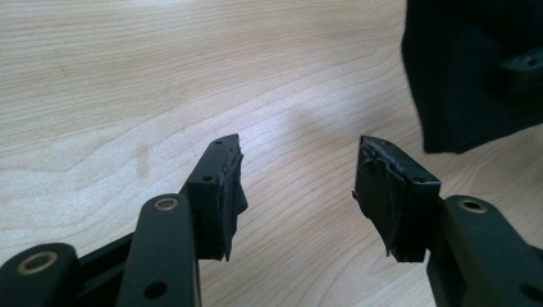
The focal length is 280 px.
Quick one: pixel (249, 210) nearer the lens than the sock at pixel (461, 77)?
1: Yes
2: No
2: No

Quick one: pixel (138, 119) nearer the lens than pixel (441, 72)?
1: No
2: Yes
1: No

Quick one: pixel (365, 289) nearer the lens than pixel (315, 117)?
1: Yes
2: No
1: Yes

Quick one: pixel (201, 28) nearer the lens than pixel (534, 133)?
1: Yes
2: No
1: Yes

If you stretched a string from pixel (441, 72) straight to the sock at pixel (461, 77), how long would it be?
1: 4 centimeters
2: 2 centimeters
3: 8 centimeters
4: 1 centimeter
4: 1 centimeter

What is the distance between pixel (138, 119) and pixel (201, 28), measured point to point?
1: 22 centimeters
2: 7 centimeters
3: 12 centimeters
4: 4 centimeters
2: 7 centimeters

